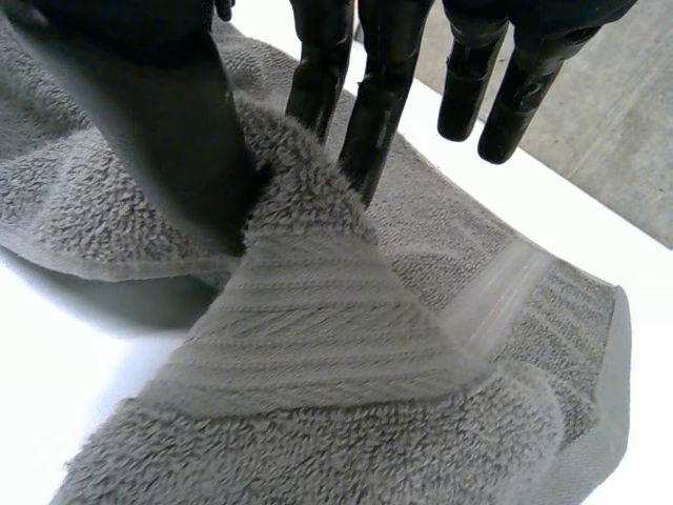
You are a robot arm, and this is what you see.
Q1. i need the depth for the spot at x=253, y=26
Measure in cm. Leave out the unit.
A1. 69.8

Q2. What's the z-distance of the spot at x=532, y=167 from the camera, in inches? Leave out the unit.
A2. 24.5

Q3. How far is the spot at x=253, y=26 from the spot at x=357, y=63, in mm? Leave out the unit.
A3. 186

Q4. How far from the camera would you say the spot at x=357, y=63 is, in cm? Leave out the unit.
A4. 72.7

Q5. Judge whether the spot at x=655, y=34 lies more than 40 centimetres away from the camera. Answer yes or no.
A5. yes

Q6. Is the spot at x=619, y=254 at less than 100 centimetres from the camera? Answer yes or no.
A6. yes

